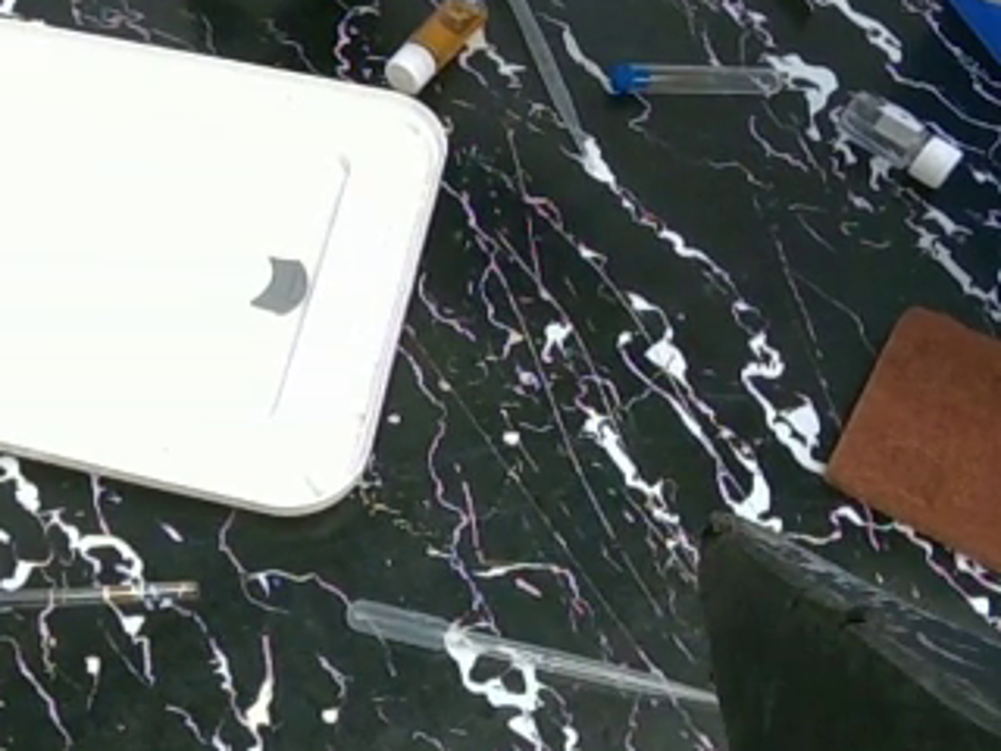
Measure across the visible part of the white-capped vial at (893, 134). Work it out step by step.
Physical span ≈ 6.0 cm
Endpoints: (845, 106), (952, 170)
Apparent span = √((952 − 845)² + (170 − 106)²) = 125 px
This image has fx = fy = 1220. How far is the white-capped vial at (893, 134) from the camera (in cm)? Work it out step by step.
Depth = focal length × physical span / apparent span = 1220 × 6.0 / 125 = 58.6 cm
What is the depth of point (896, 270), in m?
0.551
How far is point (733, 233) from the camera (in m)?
0.560
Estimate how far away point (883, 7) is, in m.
0.634
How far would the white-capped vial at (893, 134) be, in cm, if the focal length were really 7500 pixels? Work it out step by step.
Depth = focal length × physical span / apparent span = 7500 × 6.0 / 125 = 360.0 cm
